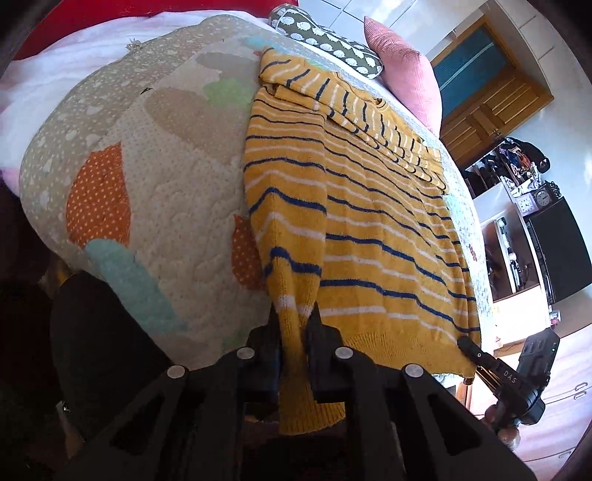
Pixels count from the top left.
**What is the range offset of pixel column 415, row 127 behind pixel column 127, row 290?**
Something like 16.8 inches.

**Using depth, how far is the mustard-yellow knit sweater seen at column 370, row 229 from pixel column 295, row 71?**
Roughly 10.8 inches in a straight line.

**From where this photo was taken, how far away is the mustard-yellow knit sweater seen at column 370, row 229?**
Looks like 7.7 inches.

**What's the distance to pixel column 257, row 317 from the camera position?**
Close to 6.0 inches.

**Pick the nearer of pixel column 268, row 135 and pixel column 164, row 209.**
Going with pixel column 164, row 209.

